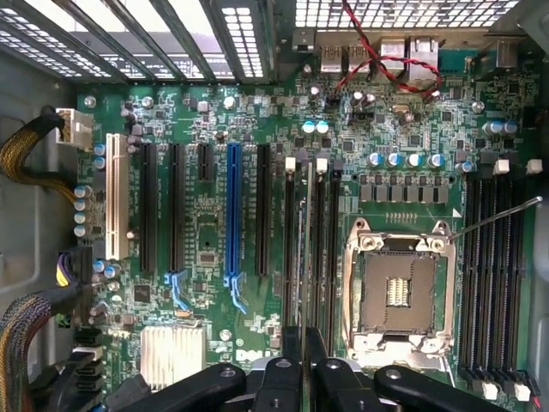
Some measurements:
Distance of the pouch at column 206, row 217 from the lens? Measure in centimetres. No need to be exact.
No pouch in view.
distance from camera to the spot at column 414, row 235? Measure in centimetres. No need to be exact.
Approx. 23 cm.
Estimate depth: the empty processor socket at column 399, row 287. Measure in centimetres. No need to be exact.
Approx. 24 cm.
The heat sink at column 172, row 352 is how far from the camera? Measure in centimetres. No need to be exact.
Approx. 24 cm.
